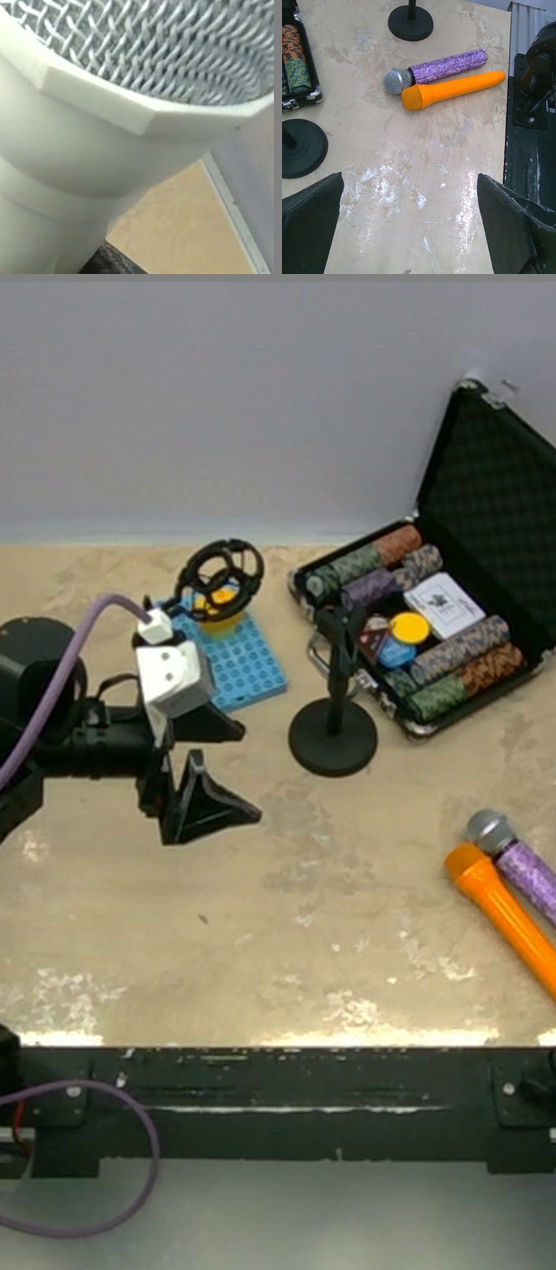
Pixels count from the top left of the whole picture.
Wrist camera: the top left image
The distance between the lens and the surface at (40, 76) is seven centimetres.
The distance of the surface at (183, 15) from the surface at (55, 212) is about four centimetres.
The direct distance between the white microphone at (108, 113) and the surface at (97, 198) works out to two centimetres.
The scene depth at the white microphone at (108, 113) is seven centimetres.
The real-world distance between the surface at (215, 67) and the surface at (247, 166) is approximately forty-six centimetres.
The surface at (97, 198) appears at a camera distance of nine centimetres.
Of the surface at (55, 212) and the surface at (183, 15), the one in front from the camera's view is the surface at (183, 15).
The distance from the camera to the surface at (247, 166) is fifty-three centimetres.
